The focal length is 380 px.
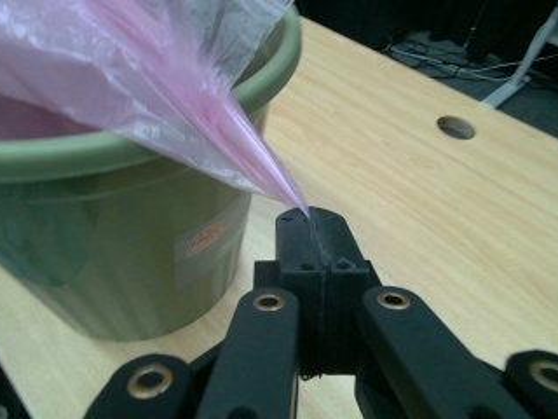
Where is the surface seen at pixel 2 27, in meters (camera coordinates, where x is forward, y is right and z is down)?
(0.102, -0.076, -0.050)

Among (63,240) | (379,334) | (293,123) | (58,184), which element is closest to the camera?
(379,334)

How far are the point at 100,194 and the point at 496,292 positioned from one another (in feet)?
1.073

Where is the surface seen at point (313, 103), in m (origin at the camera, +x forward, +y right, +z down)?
(0.491, 0.044, -0.136)

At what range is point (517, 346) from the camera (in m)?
0.299

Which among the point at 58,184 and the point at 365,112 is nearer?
the point at 58,184

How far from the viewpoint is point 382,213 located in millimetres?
376

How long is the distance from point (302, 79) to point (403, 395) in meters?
0.516

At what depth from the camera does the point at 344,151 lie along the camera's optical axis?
0.433 metres

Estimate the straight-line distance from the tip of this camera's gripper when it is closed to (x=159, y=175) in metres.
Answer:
0.060

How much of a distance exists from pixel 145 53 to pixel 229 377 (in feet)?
0.299

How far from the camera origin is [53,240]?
0.154 meters

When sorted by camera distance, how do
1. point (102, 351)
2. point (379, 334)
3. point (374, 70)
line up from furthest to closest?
point (374, 70) > point (102, 351) > point (379, 334)

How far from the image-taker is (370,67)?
0.568m

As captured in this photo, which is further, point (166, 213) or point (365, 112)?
point (365, 112)

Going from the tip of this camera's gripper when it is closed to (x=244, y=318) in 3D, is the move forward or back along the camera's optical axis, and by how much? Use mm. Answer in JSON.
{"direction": "back", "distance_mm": 48}

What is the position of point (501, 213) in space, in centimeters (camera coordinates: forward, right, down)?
(39.1, 22.8, 0.5)

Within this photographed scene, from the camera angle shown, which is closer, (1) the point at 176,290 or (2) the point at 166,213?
(2) the point at 166,213

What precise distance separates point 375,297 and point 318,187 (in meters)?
0.325

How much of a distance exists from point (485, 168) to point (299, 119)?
22.3 cm

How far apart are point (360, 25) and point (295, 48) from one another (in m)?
1.712

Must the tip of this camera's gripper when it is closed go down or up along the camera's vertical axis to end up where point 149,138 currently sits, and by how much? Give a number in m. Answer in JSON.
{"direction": "up", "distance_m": 0.025}

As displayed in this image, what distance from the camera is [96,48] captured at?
3.99 inches

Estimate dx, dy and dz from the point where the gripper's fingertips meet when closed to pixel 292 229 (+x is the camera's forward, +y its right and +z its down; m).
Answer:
(-0.016, -0.004, -0.001)

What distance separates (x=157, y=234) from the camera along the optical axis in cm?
17.3

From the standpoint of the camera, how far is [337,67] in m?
0.559

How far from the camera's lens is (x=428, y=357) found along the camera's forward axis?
5.5cm
